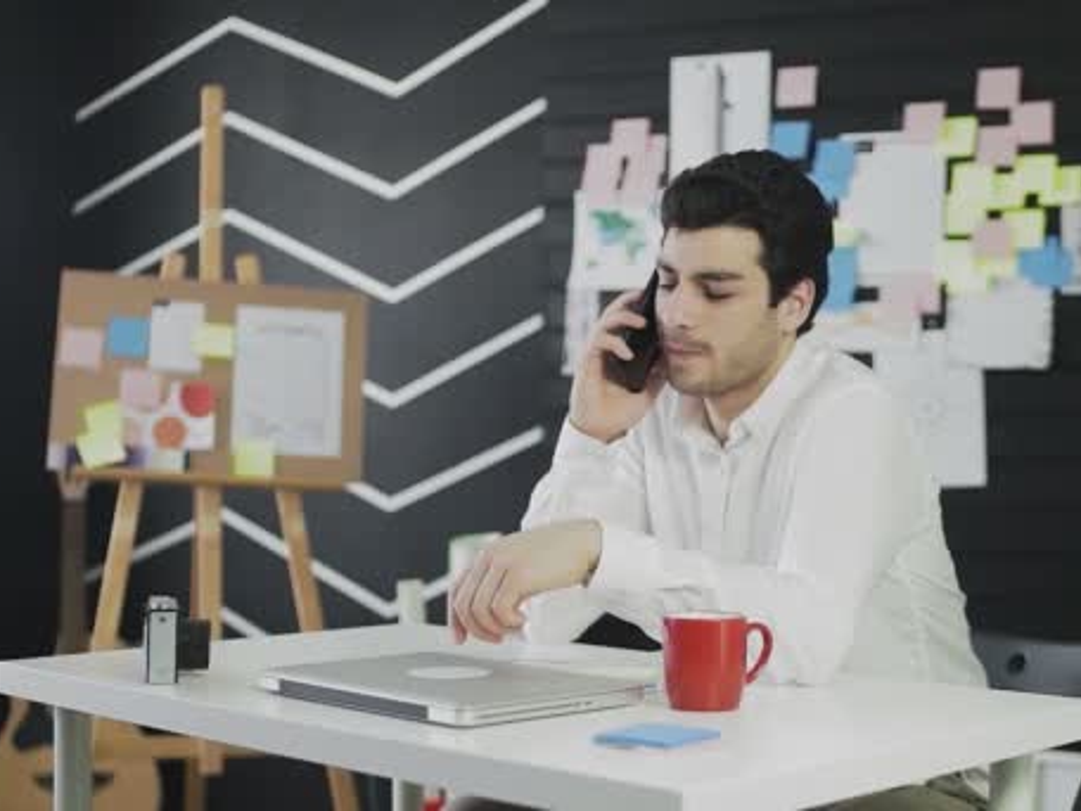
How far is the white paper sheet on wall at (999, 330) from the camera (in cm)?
334.0
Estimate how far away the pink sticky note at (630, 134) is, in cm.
374.8
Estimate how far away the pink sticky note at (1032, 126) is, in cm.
334.2
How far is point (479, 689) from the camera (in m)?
1.525
